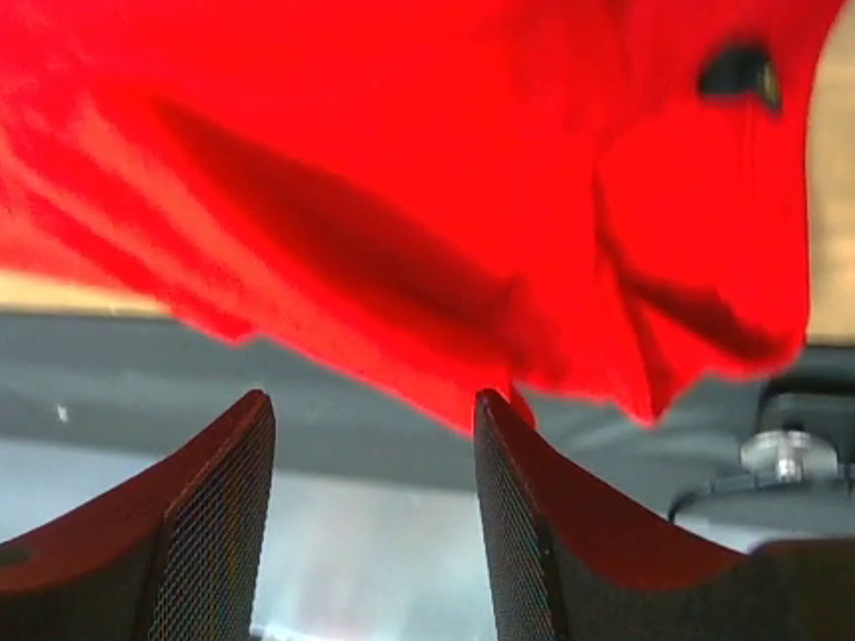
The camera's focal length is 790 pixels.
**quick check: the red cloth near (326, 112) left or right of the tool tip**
Left

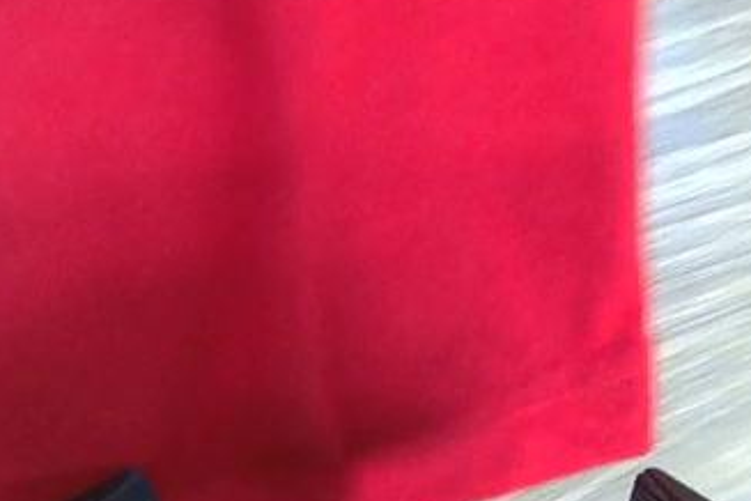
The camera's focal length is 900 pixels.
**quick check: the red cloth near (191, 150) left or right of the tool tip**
Left

